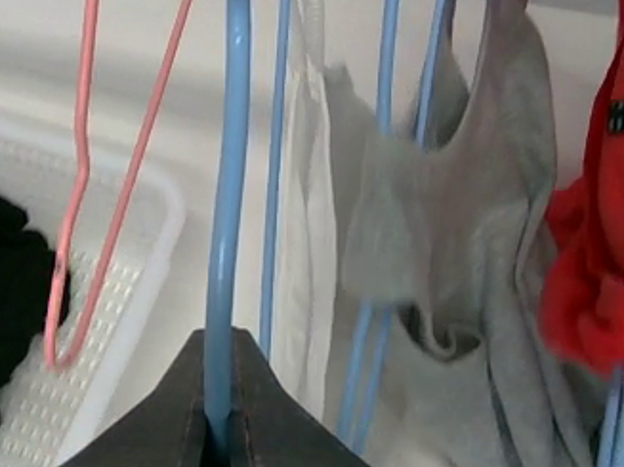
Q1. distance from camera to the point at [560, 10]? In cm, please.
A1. It's 68.1 centimeters away.

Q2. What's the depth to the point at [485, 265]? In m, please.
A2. It's about 0.437 meters away.

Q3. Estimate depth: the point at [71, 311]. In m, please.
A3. 0.578 meters.

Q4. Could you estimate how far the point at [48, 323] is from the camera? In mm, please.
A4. 526 millimeters.

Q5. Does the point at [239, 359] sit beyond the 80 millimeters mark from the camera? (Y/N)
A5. Y

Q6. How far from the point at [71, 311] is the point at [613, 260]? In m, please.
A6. The distance is about 0.409 meters.

